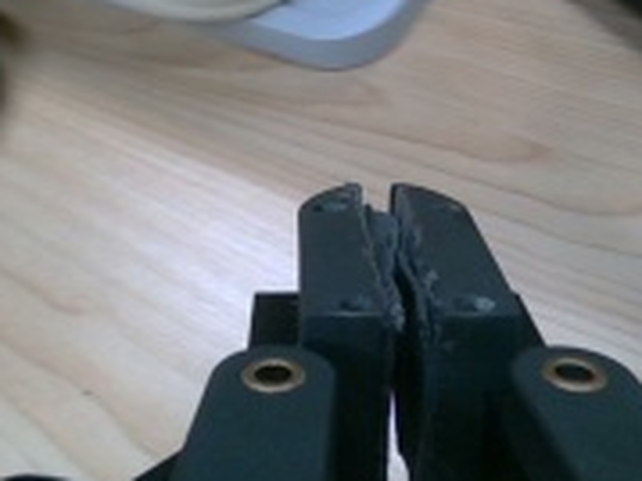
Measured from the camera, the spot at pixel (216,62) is 24.2 centimeters away.
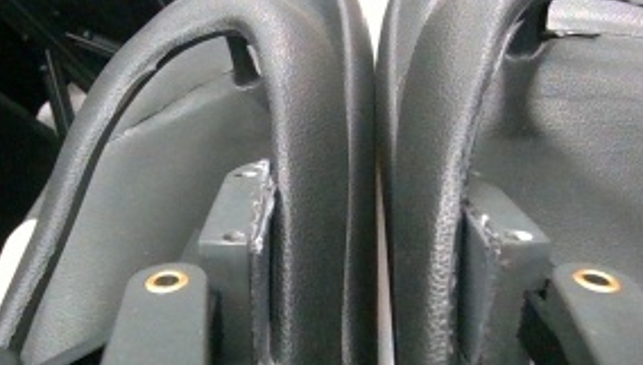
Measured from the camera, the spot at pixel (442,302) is 8.7 centimeters away.
